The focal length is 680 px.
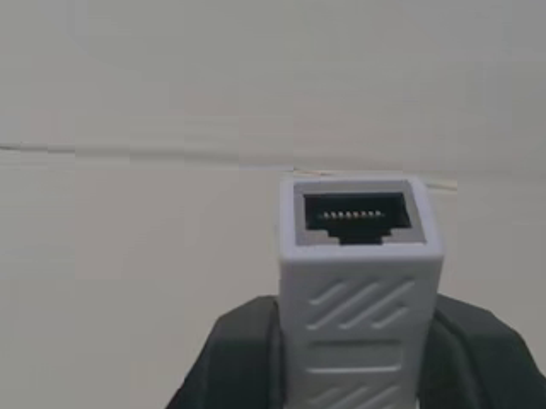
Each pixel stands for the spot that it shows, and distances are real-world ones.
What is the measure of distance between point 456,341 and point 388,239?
1.4 cm

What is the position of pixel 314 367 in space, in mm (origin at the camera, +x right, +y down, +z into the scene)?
(6, 22, 88)

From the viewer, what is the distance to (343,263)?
3.10 inches

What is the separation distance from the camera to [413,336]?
0.09 metres

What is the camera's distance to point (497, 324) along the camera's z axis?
8.1cm

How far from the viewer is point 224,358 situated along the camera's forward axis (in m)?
0.07

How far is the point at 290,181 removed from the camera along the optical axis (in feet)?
0.29

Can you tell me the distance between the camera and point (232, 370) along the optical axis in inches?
2.86

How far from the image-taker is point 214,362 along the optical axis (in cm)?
7.4

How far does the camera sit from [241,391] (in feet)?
0.23

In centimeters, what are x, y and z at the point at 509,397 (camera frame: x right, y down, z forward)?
(2.4, 2.0, 6.6)

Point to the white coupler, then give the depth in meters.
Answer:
(359,290), 0.081 meters
